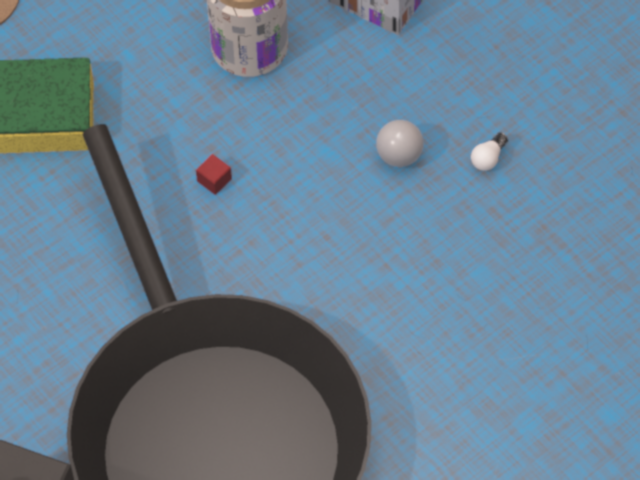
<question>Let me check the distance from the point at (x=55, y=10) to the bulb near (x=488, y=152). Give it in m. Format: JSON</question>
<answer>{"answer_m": 0.41}</answer>
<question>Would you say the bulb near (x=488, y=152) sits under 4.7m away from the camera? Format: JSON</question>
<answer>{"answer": true}</answer>
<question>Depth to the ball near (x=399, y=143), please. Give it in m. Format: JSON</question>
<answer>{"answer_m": 2.16}</answer>
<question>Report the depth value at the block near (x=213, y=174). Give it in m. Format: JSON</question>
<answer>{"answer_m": 2.16}</answer>
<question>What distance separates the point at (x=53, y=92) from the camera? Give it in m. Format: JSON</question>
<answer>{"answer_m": 2.19}</answer>
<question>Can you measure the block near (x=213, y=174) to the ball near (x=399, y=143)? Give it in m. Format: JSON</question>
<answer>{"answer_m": 0.16}</answer>
